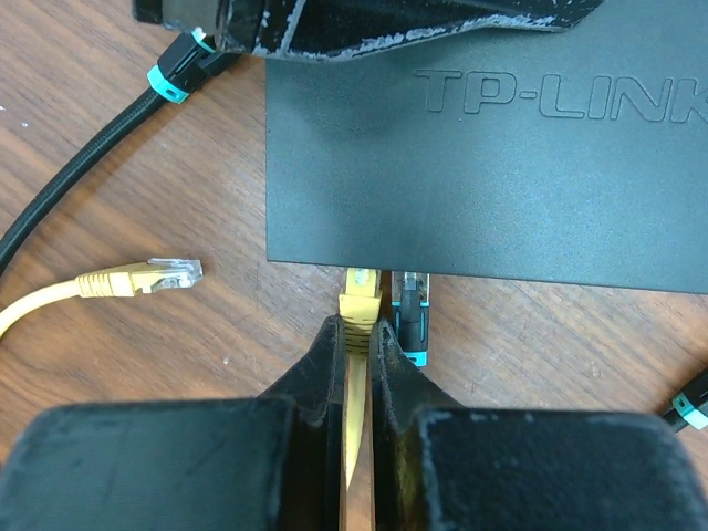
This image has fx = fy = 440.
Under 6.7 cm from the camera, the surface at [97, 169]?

No.

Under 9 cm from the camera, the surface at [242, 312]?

No.

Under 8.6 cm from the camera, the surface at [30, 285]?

No.

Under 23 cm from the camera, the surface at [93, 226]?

Yes.

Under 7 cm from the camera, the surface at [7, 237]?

No.

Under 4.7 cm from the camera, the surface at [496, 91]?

No.

